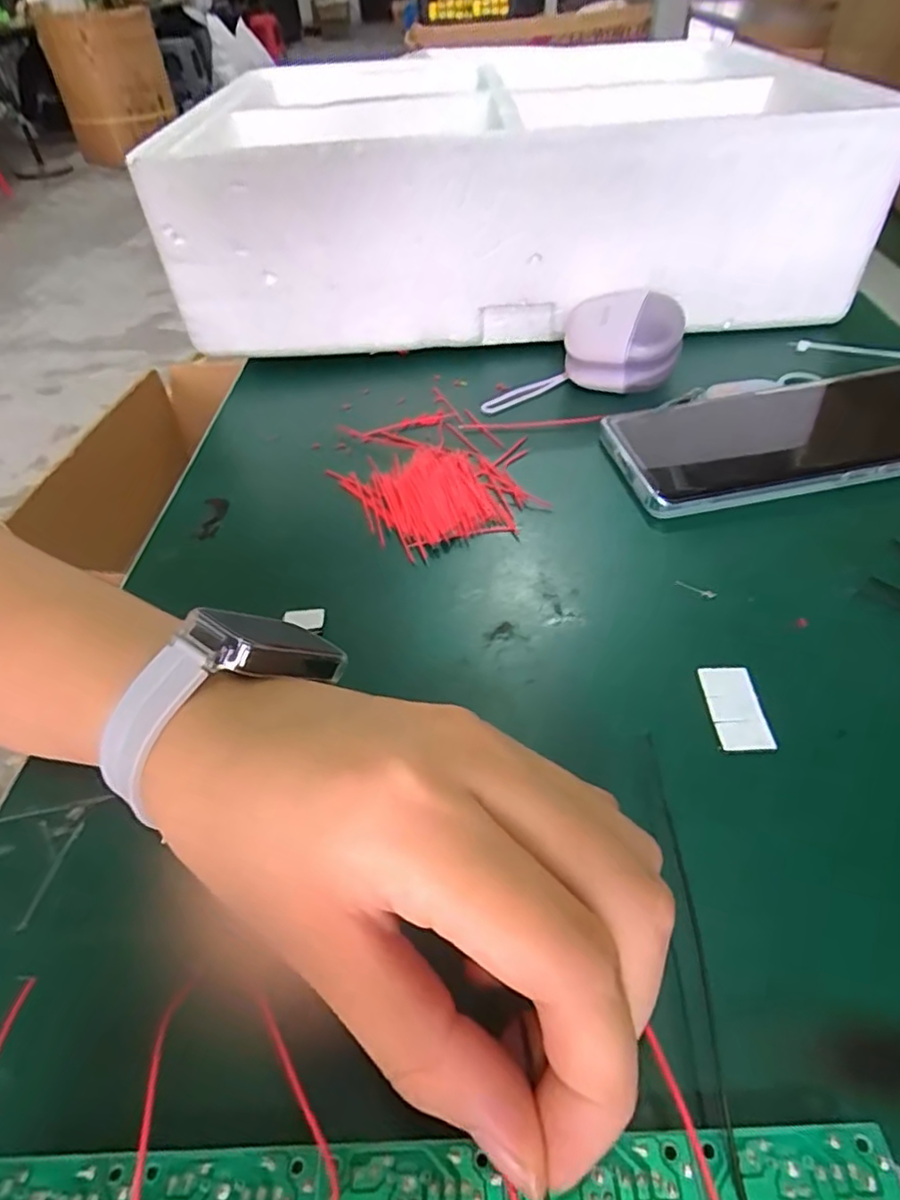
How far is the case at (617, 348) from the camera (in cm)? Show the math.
Opposite edges: (563, 341), (682, 341)
Real span ≈ 6.4 cm
Apparent span = 682 - 563 = 119 px
Focal length ≈ 630 px
Depth = focal length · real span / apparent span = 630 · 6.4 / 119 = 33.9 cm
